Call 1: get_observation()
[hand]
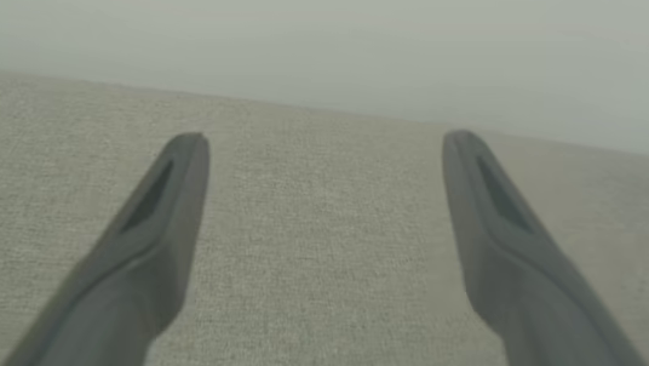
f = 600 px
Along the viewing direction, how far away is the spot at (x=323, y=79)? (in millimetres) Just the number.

665

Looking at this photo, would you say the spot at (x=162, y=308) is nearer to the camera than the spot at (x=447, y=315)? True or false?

True.

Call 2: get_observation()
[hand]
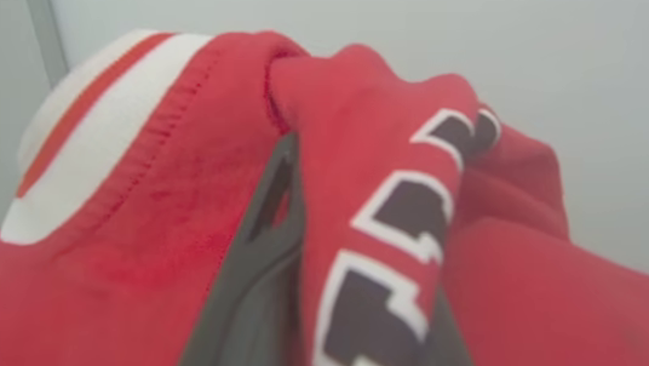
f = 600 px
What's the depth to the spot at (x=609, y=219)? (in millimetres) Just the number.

562

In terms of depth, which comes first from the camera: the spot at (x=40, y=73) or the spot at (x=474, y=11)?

spot at (x=474, y=11)

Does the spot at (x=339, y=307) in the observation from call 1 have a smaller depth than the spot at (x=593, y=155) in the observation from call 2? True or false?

True.

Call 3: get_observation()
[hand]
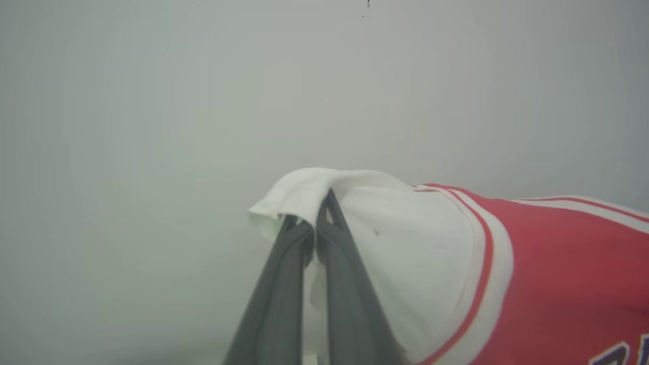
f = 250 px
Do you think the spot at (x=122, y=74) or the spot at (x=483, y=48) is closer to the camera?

spot at (x=122, y=74)

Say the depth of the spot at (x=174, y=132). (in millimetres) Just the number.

383

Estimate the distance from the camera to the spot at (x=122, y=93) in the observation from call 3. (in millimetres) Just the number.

359

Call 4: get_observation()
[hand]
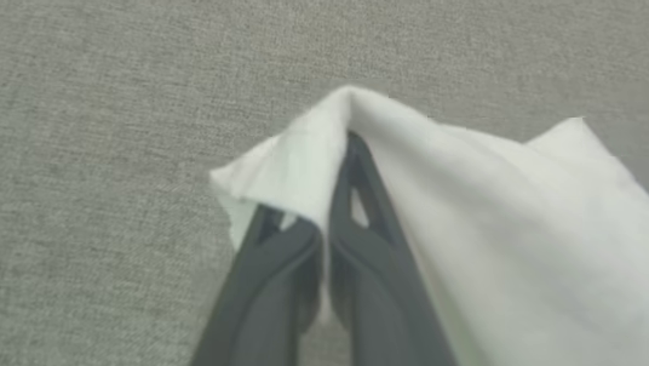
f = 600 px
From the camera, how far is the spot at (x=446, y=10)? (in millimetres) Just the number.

257

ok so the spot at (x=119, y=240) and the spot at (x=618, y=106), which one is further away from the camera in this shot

spot at (x=618, y=106)

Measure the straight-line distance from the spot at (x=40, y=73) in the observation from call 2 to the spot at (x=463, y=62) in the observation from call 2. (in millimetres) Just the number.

448

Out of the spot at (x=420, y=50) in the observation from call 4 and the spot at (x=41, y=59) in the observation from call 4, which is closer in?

spot at (x=41, y=59) in the observation from call 4

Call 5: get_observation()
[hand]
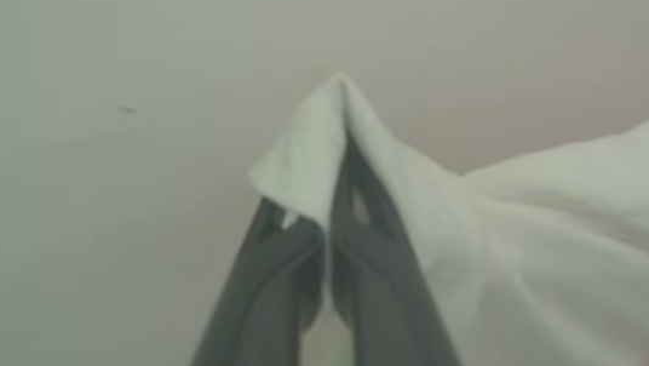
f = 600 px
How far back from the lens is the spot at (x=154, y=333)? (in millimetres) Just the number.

315

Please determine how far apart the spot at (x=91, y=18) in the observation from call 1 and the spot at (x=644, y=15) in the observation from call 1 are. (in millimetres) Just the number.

617

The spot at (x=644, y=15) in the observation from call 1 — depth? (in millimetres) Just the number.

656

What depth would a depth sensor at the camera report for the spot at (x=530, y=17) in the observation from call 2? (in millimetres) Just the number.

499

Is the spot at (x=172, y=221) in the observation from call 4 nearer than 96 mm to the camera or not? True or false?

False.

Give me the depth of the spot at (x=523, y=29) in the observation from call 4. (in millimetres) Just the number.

260

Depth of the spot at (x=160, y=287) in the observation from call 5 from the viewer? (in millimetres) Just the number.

299

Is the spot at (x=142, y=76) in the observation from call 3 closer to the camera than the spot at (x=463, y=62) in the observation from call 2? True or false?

True.

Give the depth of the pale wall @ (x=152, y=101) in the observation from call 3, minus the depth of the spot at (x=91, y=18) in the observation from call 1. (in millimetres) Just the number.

-233

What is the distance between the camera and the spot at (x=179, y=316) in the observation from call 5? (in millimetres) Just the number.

309

